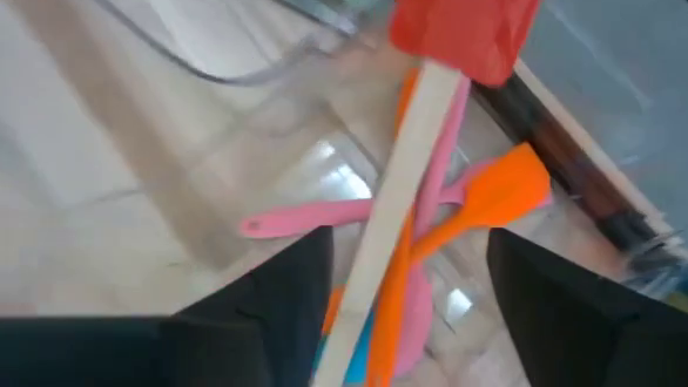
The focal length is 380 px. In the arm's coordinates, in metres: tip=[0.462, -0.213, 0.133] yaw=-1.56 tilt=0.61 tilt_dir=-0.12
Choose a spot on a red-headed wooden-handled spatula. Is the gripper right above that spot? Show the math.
Red-headed wooden-handled spatula: pixel (413, 165)
Where the gripper would land: (383, 257)
Offset right in the picture ≈ 0.013 m
Offset up in the picture ≈ 0.044 m
Picture right, in the arm's axes = (cos(yaw), sin(yaw)) = (cos(-1.56), sin(-1.56)) = (0.011, -1.000)
Picture up, in the arm's axes = (-sin(yaw), cos(yaw)) = (1.000, 0.011)
Move = offset right · picture right + offset up · picture up = 0.013 · (0.011, -1.000) + 0.044 · (1.000, 0.011) = (0.044, -0.013) m
Target = tip + move = (0.462, -0.213) + (0.044, -0.013) = (0.506, -0.226) m
Length of the move = √(0.044² + (-0.013)²) = 0.046 m
Lined up (within 0.02 m)? 0.046 ≥ 0.02, so no
